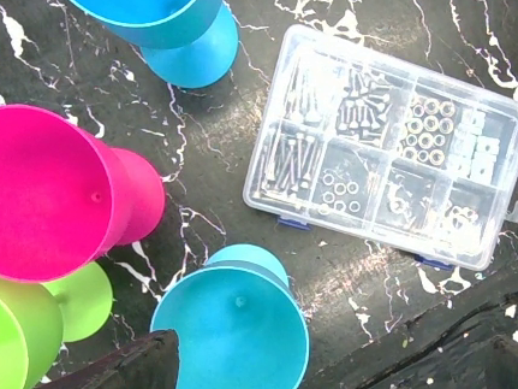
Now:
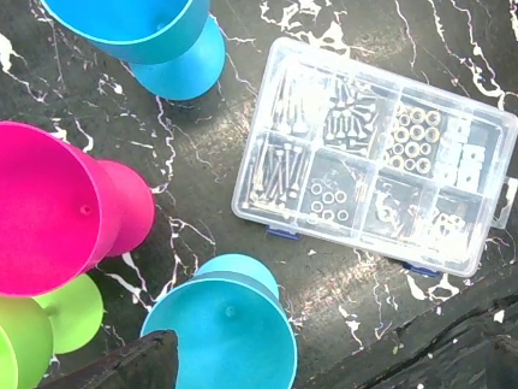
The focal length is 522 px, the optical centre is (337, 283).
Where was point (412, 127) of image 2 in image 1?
[426, 118]
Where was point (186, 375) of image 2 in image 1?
[197, 365]
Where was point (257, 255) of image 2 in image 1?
[268, 246]
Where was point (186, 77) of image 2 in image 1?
[199, 64]
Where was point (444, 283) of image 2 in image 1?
[455, 277]
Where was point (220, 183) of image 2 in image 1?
[231, 173]
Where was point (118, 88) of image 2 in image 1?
[130, 75]
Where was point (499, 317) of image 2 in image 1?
[510, 312]
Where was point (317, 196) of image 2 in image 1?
[329, 187]
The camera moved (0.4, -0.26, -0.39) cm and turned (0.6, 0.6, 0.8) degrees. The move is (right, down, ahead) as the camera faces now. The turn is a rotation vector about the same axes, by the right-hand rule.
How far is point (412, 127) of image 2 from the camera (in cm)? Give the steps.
Same point in image 1: (426, 118)
Lens distortion: small
Without the rotation = (426, 118) rotated by (-0.6, -0.6, -0.8) degrees = (418, 123)
Shift in x = 418 - 412 = 6 px, too small to triangulate
Depth ~ 40.3 cm
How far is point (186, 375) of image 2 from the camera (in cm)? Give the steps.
Same point in image 1: (197, 365)
Lens distortion: small
Without the rotation = (197, 365) rotated by (-0.6, -0.6, -0.8) degrees = (192, 373)
Shift in x = 192 - 186 = 6 px, too small to triangulate
Depth ~ 30.6 cm
